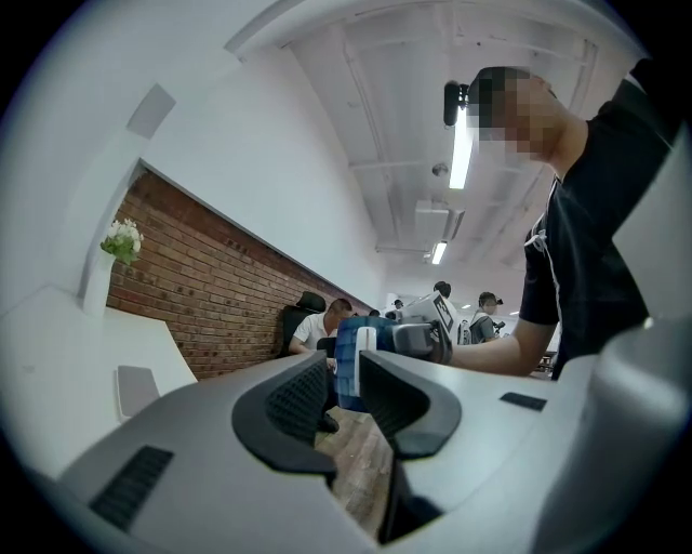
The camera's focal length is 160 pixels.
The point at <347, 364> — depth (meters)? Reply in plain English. I'd say 0.12 metres.
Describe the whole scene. This is a bright indoor room with a white ceiling, strip lights and a wall that is partly brick. A person in a dark shirt, with a device on their head and their face blurred out, stands on the right, and more people are in the background. Two black gripper fingers are in front, near a blue and white object, and white flowers in a white vase stand on the left.
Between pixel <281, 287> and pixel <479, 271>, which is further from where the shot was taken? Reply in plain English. It would be pixel <479, 271>.
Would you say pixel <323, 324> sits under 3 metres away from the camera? Yes
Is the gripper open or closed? The gripper is open, with a gap between its two fingers.
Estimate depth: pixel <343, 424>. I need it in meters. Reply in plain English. Around 1.17 metres.
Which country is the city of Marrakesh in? Morocco
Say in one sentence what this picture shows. A fisheye view past a gripper's black fingers shows a blue and white object, a person in a dark shirt on the right, and other people in a bright room with a brick wall.
